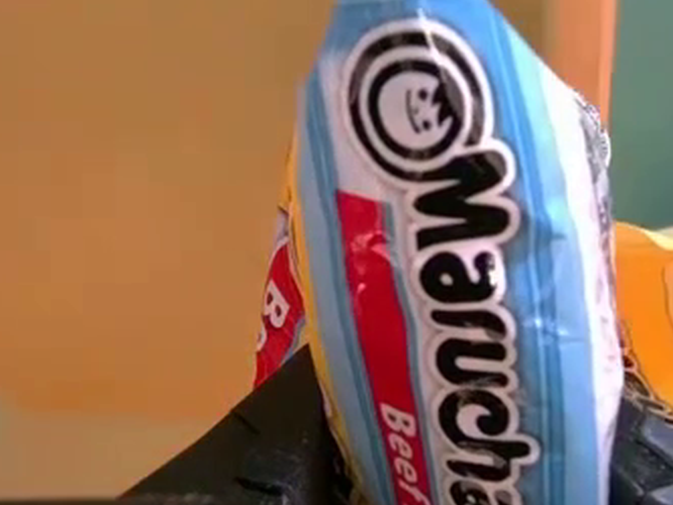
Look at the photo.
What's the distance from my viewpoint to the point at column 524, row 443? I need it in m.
0.060 m
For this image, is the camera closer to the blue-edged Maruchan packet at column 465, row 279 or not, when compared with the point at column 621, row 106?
yes
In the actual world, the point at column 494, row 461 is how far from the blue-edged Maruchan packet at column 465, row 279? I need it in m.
0.018 m
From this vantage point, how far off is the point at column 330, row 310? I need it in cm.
6.6 cm
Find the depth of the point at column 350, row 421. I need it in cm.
6.9 cm
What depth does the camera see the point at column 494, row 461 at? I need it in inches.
2.4 in
